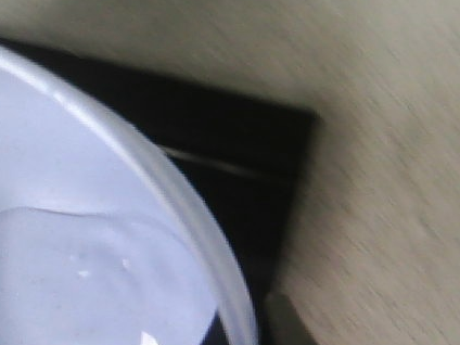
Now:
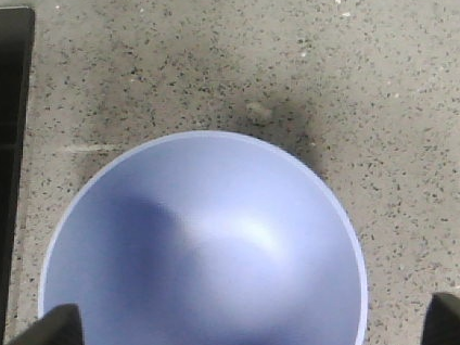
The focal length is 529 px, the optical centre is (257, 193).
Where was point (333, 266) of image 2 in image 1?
out of view
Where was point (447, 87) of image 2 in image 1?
out of view
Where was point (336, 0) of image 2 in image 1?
out of view
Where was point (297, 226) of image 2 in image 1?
out of view
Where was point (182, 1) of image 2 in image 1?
out of view
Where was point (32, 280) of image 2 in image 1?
out of view
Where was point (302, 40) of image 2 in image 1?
out of view
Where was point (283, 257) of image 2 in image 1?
out of view
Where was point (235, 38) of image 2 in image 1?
out of view
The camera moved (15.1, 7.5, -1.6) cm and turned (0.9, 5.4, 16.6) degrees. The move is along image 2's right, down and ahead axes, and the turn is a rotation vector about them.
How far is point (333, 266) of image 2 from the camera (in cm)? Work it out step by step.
In image 1: out of view, so can't triangulate
Depth by eye ~ 25.3 cm
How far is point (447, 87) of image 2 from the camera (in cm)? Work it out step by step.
In image 1: out of view, so can't triangulate
Depth by eye ~ 31.6 cm
